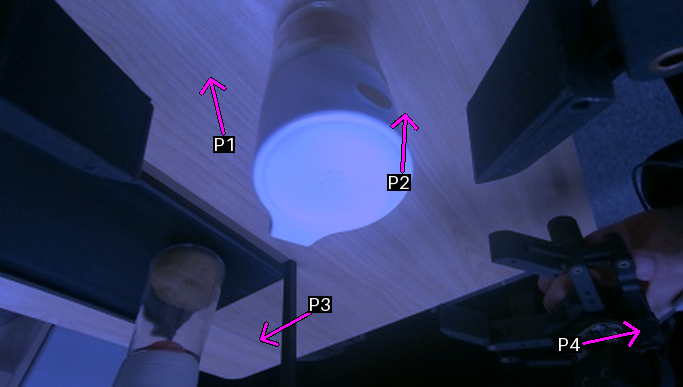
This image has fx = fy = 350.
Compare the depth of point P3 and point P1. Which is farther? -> Point P3.
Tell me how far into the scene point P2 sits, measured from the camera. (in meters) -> 0.284 m.
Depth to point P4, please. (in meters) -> 0.258 m.
